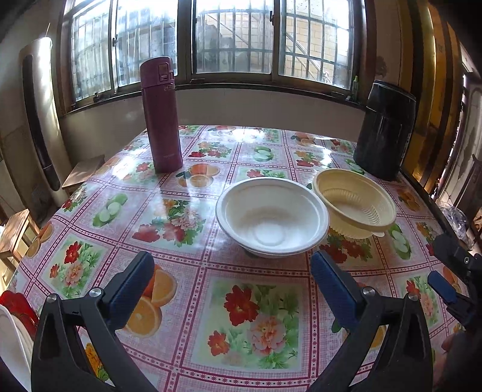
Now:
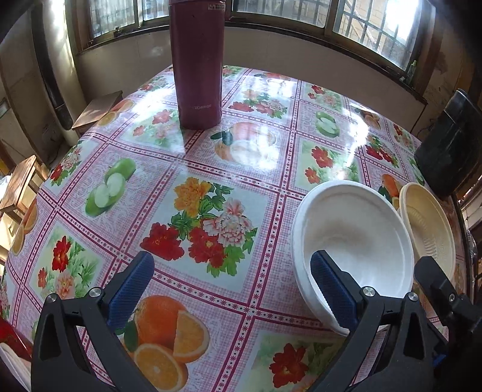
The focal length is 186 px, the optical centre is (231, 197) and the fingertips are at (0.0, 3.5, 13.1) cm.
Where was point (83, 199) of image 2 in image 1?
[91, 218]
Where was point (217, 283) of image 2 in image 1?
[181, 250]
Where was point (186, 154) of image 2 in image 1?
[160, 187]
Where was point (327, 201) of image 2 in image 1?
[242, 193]
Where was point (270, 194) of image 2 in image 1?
[214, 200]
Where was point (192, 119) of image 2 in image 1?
[163, 165]
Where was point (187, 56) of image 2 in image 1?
[156, 124]
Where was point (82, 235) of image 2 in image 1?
[90, 238]
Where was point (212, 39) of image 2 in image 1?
[170, 110]
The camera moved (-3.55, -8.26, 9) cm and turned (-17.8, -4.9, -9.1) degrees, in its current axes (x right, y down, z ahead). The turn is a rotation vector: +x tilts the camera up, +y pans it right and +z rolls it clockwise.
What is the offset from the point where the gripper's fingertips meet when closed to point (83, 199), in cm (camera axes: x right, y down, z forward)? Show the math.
Same point in image 1: (91, 218)
Lens distortion: large, but it mostly cancels out here
Without the rotation = (91, 218) rotated by (17.8, 4.9, 9.1) degrees = (114, 139)
Disparity in y = 139 - 199 = -60 px
Pixels from centre = 139 - 197 = -58 px
Depth = (focal length * move down - pixels from centre * move ahead) / disparity = (186 * (-8.26) - (-58) * 9) / (-60) = (-1536.36 - (-522)) / (-60) = -1014.36 / (-60) = 16.9 cm
Right of the camera: about -17.5 cm
Down from the camera: about 0.2 cm
Offset = (right, down, depth) - fingertips = (-17.5, 0.2, 16.9) - (0.0, 3.5, 13.1) = (-17.5, -3.3, 3.8) cm
Would the fingertips close on that exact spot? no
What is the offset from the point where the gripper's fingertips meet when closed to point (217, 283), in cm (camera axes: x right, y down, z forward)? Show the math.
Same point in image 1: (181, 250)
Lens distortion: small
Without the rotation = (181, 250) rotated by (17.8, 4.9, 9.1) degrees = (196, 184)
Disparity in y = 184 - 283 = -99 px
Pixels from centre = 184 - 197 = -13 px
Depth = (focal length * move down - pixels from centre * move ahead) / disparity = (186 * (-8.26) - (-13) * 9) / (-99) = (-1536.36 - (-117)) / (-99) = -1419.36 / (-99) = 14.3 cm
Right of the camera: about -1.1 cm
Down from the camera: about 7.2 cm
Offset = (right, down, depth) - fingertips = (-1.1, 7.2, 14.3) - (0.0, 3.5, 13.1) = (-1.1, 3.7, 1.2) cm
Would the fingertips close on that exact spot? no
